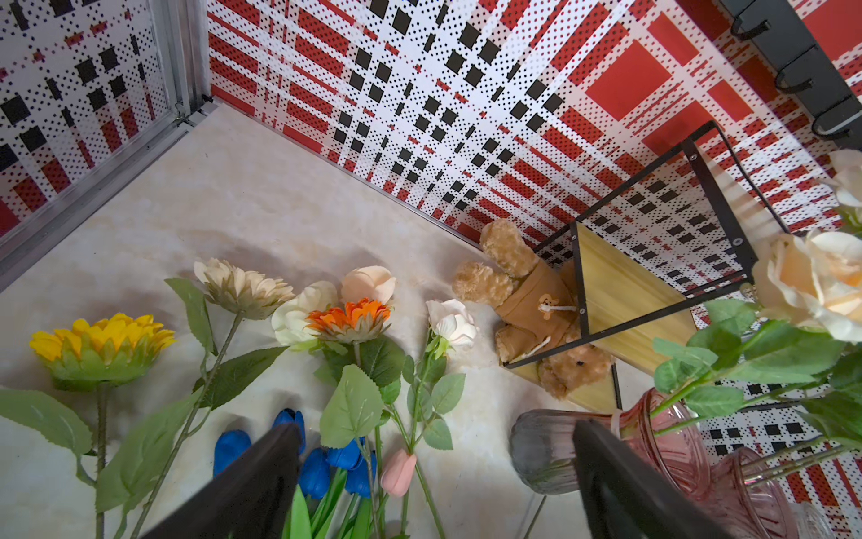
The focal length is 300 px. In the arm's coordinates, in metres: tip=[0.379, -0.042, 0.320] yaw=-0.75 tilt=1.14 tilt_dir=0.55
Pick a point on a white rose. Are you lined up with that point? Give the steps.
White rose: pixel (452, 324)
Spot straight below the gripper: (290, 471)
Offset right in the image ≈ 0.168 m
Offset up in the image ≈ 0.166 m
Image right, in the arm's axes = (cos(yaw), sin(yaw)) = (cos(-0.75), sin(-0.75)) = (0.732, -0.682)
Image up, in the arm's axes = (-sin(yaw), cos(yaw)) = (0.682, 0.732)
Move = offset right × image right + offset up × image up = 0.168 × (0.732, -0.682) + 0.166 × (0.682, 0.732) = (0.236, 0.007) m
New position = tip + move = (0.379, -0.042) + (0.236, 0.007) = (0.615, -0.035) m
Distance to move = √(0.236² + 0.007²) = 0.236 m
Lined up (within 0.02 m)? 0.236 ≥ 0.02, so no
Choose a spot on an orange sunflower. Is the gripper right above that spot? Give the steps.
Orange sunflower: pixel (349, 320)
Spot straight below the gripper: (290, 471)
Offset right in the image ≈ 0.015 m
Offset up in the image ≈ 0.126 m
Image right, in the arm's axes = (cos(yaw), sin(yaw)) = (cos(-0.75), sin(-0.75)) = (0.732, -0.682)
Image up, in the arm's axes = (-sin(yaw), cos(yaw)) = (0.682, 0.732)
Move = offset right × image right + offset up × image up = 0.015 × (0.732, -0.682) + 0.126 × (0.682, 0.732) = (0.097, 0.082) m
New position = tip + move = (0.379, -0.042) + (0.097, 0.082) = (0.476, 0.040) m
Distance to move = √(0.097² + 0.082²) = 0.127 m
Lined up (within 0.02 m)? 0.127 ≥ 0.02, so no
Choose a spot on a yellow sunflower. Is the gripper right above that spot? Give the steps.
Yellow sunflower: pixel (99, 342)
Spot straight below the gripper: (290, 471)
Offset right in the image ≈ -0.174 m
Offset up in the image ≈ 0.080 m
Image right, in the arm's axes = (cos(yaw), sin(yaw)) = (cos(-0.75), sin(-0.75)) = (0.732, -0.682)
Image up, in the arm's axes = (-sin(yaw), cos(yaw)) = (0.682, 0.732)
Move = offset right × image right + offset up × image up = -0.174 × (0.732, -0.682) + 0.080 × (0.682, 0.732) = (-0.073, 0.177) m
New position = tip + move = (0.379, -0.042) + (-0.073, 0.177) = (0.306, 0.135) m
Distance to move = √((-0.073)² + 0.177²) = 0.191 m
Lined up (within 0.02 m)? 0.191 ≥ 0.02, so no
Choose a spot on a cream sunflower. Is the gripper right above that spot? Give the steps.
Cream sunflower: pixel (243, 288)
Spot straight below the gripper: (290, 471)
Offset right in the image ≈ -0.091 m
Offset up in the image ≈ 0.146 m
Image right, in the arm's axes = (cos(yaw), sin(yaw)) = (cos(-0.75), sin(-0.75)) = (0.732, -0.682)
Image up, in the arm's axes = (-sin(yaw), cos(yaw)) = (0.682, 0.732)
Move = offset right × image right + offset up × image up = -0.091 × (0.732, -0.682) + 0.146 × (0.682, 0.732) = (0.033, 0.169) m
New position = tip + move = (0.379, -0.042) + (0.033, 0.169) = (0.412, 0.127) m
Distance to move = √(0.033² + 0.169²) = 0.172 m
Lined up (within 0.02 m)? 0.172 ≥ 0.02, so no
